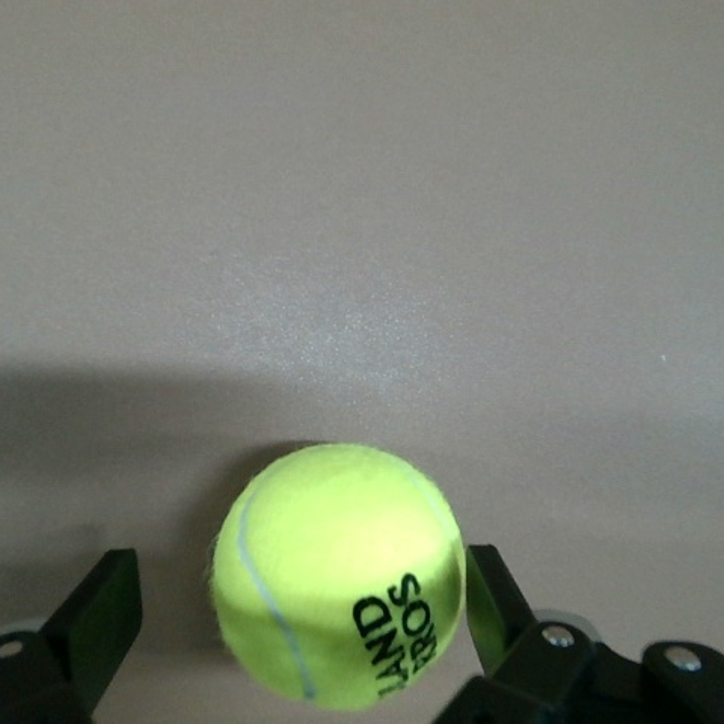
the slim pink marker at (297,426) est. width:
not visible
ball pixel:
(340,589)
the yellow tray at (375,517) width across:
not in view
